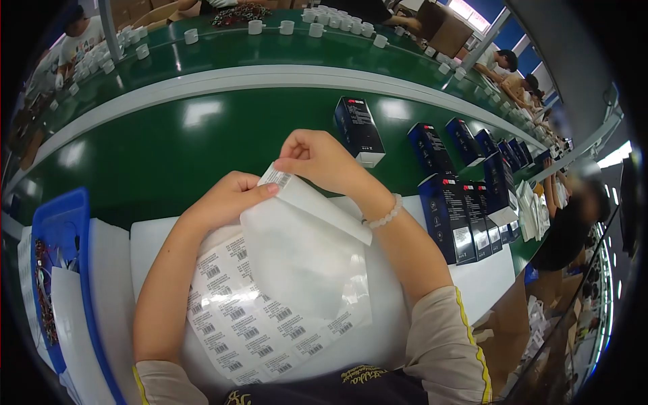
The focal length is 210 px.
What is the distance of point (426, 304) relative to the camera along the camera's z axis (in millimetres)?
241

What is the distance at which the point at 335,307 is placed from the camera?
257mm

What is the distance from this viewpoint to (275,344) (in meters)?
0.225

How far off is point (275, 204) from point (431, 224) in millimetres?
280

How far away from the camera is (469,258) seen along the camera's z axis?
0.965 feet

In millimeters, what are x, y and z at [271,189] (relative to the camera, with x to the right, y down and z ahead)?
(-61, -20, 261)

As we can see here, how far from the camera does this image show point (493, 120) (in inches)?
32.62

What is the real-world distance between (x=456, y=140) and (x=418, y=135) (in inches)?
8.98

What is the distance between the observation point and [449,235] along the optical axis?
0.306 m

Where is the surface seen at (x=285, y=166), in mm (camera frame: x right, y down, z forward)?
(-45, -52, 270)

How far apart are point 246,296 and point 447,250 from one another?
1.065 feet

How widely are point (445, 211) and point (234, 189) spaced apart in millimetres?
336

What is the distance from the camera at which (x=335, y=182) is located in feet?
0.823

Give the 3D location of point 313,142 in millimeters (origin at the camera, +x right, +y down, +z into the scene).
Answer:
(-7, -79, 252)

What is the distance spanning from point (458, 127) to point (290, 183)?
2.063 feet

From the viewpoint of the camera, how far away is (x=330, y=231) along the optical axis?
30.5 centimetres

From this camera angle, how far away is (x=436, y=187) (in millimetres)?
333
